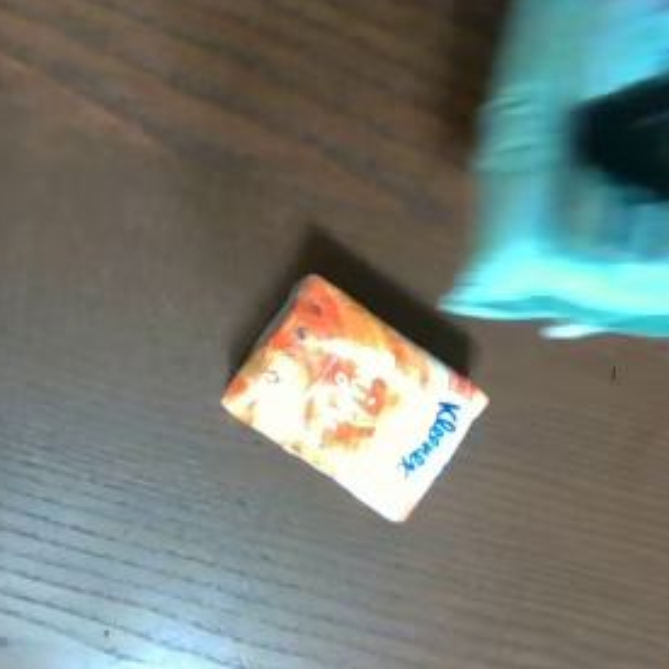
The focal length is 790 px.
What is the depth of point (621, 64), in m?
0.227
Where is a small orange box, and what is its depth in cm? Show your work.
Location: (342, 391)
Edge pixels: (264, 337), (446, 462)
Size in the image = √((446 - 264)² + (462 - 337)²) = 221 px
Physical size ≈ 7.3 cm
Depth = focal length × physical size / size in the image = 790 × 7.3 / 221 = 26.1 cm
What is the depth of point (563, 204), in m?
0.221
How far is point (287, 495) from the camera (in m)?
0.289
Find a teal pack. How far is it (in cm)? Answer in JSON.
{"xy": [597, 262], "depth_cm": 21.9}
